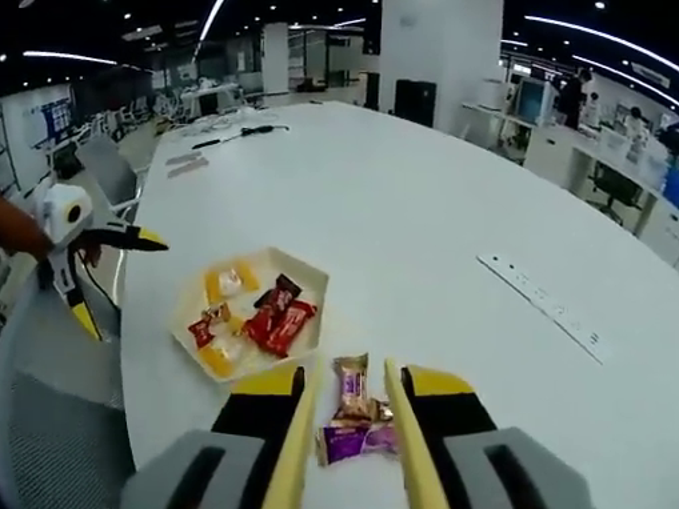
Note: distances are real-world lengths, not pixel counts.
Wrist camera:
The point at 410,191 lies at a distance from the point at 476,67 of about 2863 millimetres.
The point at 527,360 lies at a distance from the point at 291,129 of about 1156 millimetres.
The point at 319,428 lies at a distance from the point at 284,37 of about 6888 millimetres.
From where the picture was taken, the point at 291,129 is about 1111 millimetres away.
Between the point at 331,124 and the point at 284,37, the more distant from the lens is the point at 284,37.
